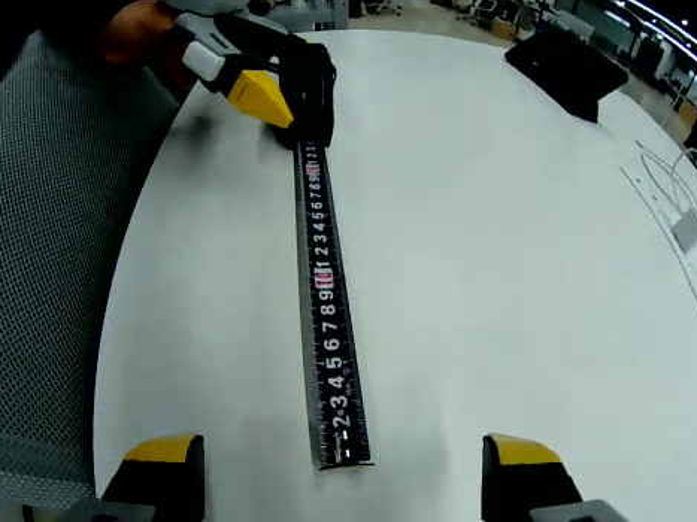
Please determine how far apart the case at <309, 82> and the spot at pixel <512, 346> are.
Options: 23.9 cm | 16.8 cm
23.9 cm

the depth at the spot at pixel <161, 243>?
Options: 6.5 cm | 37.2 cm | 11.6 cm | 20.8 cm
20.8 cm

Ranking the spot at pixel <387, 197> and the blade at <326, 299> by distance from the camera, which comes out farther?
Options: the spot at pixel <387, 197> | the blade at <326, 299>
the spot at pixel <387, 197>

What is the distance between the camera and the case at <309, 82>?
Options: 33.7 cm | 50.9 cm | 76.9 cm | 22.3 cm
22.3 cm

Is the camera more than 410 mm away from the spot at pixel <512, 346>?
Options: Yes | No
No

